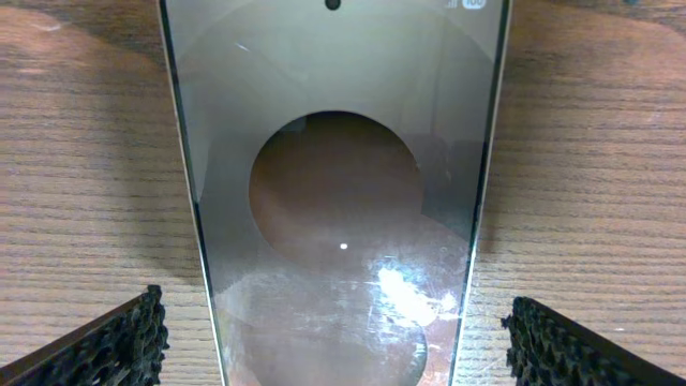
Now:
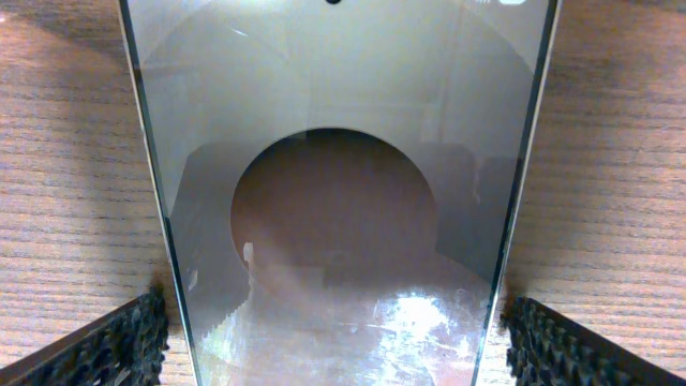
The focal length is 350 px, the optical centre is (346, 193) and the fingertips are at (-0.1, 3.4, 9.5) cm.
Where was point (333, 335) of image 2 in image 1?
[336, 292]
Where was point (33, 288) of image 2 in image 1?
[71, 262]
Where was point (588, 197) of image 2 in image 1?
[548, 169]
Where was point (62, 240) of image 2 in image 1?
[99, 217]
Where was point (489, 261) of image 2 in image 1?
[466, 222]
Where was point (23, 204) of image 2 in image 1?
[66, 185]
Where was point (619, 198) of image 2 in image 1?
[574, 169]
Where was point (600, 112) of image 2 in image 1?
[553, 95]
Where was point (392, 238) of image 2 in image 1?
[385, 206]
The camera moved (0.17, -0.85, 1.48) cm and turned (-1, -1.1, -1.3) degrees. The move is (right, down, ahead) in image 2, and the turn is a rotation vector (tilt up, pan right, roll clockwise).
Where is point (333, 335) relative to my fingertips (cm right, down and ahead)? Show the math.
Match in image 1: (336, 292)
Lens distortion: small
With the camera's turn undone = (336, 292) rotated by (1, 1.1, 1.3) degrees = (341, 285)
Parallax in y = 285 - 335 = -50 px
Pixels from centre = 285 - 193 = 92 px
Depth = (focal length * move down - pixels from centre * move ahead) / parallax = (350 * (-0.85) - 92 * 1.48) / (-50) = (-297.5 - 136.16) / (-50) = -433.66 / (-50) = 8.7 cm
Right of the camera = (x - centre x) * depth / focal length = (333 - 346) * 8.7 / 350 = -0.3 cm
Down from the camera = (y - centre y) * depth / focal length = (335 - 193) * 8.7 / 350 = 3.5 cm
Offset = (right, down, depth) - fingertips = (-0.3, 3.5, 8.7) - (-0.1, 3.4, 9.5) = (-0.2, 0.1, -0.8) cm
Between the fingers? yes
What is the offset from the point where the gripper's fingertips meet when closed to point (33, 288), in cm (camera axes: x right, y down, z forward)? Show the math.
Match in image 1: (71, 262)
Lens distortion: small
With the camera's turn undone = (71, 262) rotated by (1, 1.1, 1.3) degrees = (81, 249)
Parallax in x = 81 - 33 = 48 px
Pixels from centre = 81 - 346 = -265 px
Depth = (focal length * move right - pixels from centre * move ahead) / parallax = (350 * 0.17 - (-265) * 1.48) / 48 = (59.5 - (-392.2)) / 48 = 451.7 / 48 = 9.4 cm
Right of the camera = (x - centre x) * depth / focal length = (33 - 346) * 9.4 / 350 = -8.4 cm
Down from the camera = (y - centre y) * depth / focal length = (288 - 193) * 9.4 / 350 = 2.6 cm
Offset = (right, down, depth) - fingertips = (-8.4, 2.6, 9.4) - (-0.1, 3.4, 9.5) = (-8.3, -0.8, -0.1) cm
Between the fingers? no
